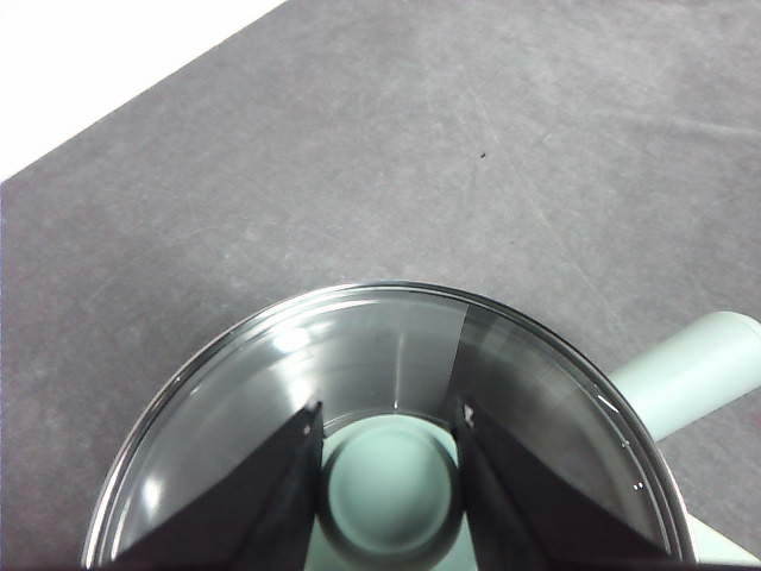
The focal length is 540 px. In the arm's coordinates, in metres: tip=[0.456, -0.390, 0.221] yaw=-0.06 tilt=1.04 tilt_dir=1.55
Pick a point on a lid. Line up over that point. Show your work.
Lid: pixel (358, 356)
Where the gripper would land: (393, 415)
Offset right in the picture ~ -0.016 m
Offset up in the picture ~ 0.048 m
Picture right, in the arm's axes = (cos(yaw), sin(yaw)) = (cos(-0.06), sin(-0.06)) = (0.998, -0.060)
Picture up, in the arm's axes = (-sin(yaw), cos(yaw)) = (0.060, 0.998)
Move = offset right * picture right + offset up * picture up = -0.016 * (0.998, -0.060) + 0.048 * (0.060, 0.998) = (-0.013, 0.049) m
Target = tip + move = (0.456, -0.390) + (-0.013, 0.049) = (0.443, -0.341) m
Length of the move = sqrt((-0.013)**2 + 0.049**2) = 0.051 m
Lined up already (within 0.02 m)? 0.051 >= 0.02, so no
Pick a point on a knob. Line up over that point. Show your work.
Knob: pixel (390, 495)
Where the gripper would land: (393, 415)
Offset right in the picture ~ -0.001 m
Offset up in the picture ~ -0.018 m
Picture right, in the arm's axes = (cos(yaw), sin(yaw)) = (cos(-0.06), sin(-0.06)) = (0.998, -0.060)
Picture up, in the arm's axes = (-sin(yaw), cos(yaw)) = (0.060, 0.998)
Move = offset right * picture right + offset up * picture up = -0.001 * (0.998, -0.060) + (-0.018) * (0.060, 0.998) = (-0.002, -0.018) m
Target = tip + move = (0.456, -0.390) + (-0.002, -0.018) = (0.454, -0.408) m
Length of the move = sqrt((-0.002)**2 + (-0.018)**2) = 0.018 m
Lined up already (within 0.02 m)? 0.018 < 0.02, so yes
